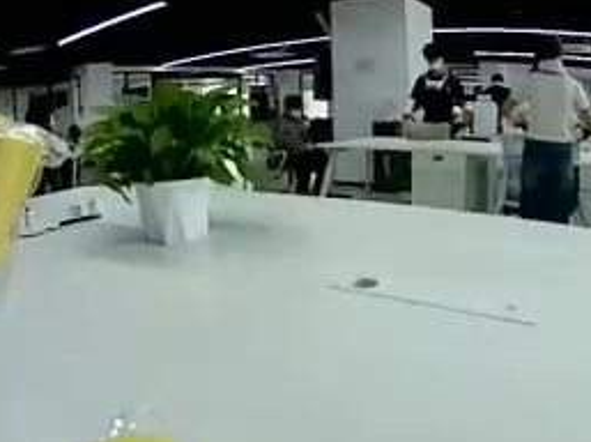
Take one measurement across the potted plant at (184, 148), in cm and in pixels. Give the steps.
Real span ~ 28.2 cm
Opposite edges: (133, 192), (242, 99)
Span in pixels = sqrt((242 - 133)**2 + (192 - 99)**2) = 143 px
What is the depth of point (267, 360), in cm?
49.5
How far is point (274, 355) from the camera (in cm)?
50.6
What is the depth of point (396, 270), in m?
0.737
